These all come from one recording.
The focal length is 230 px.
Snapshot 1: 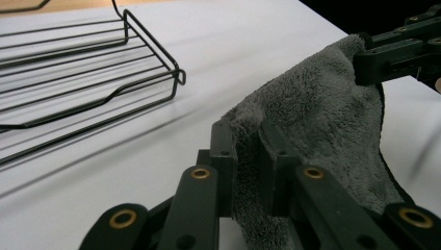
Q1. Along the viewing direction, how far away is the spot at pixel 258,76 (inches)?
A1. 12 inches from the camera.

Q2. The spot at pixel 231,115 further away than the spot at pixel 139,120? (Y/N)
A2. N

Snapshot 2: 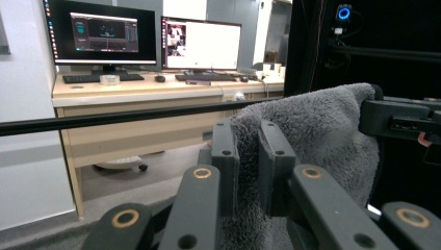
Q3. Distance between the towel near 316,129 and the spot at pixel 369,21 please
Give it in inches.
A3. About 57 inches.

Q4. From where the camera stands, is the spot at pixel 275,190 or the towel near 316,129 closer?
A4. The spot at pixel 275,190 is closer.

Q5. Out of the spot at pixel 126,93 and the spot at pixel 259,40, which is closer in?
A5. It looks like the spot at pixel 126,93 is nearer.

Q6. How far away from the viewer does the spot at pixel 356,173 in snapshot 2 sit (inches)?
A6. About 6 inches from the camera.

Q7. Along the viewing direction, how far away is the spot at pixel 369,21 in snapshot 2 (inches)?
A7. It's 48 inches away.

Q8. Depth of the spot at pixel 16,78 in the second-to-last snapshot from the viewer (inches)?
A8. 8 inches or so.

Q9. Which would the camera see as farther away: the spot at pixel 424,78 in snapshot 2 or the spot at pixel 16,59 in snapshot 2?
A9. The spot at pixel 424,78 in snapshot 2, it's more distant.

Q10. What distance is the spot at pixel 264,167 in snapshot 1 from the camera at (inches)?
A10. The camera is 3 inches from the spot at pixel 264,167 in snapshot 1.

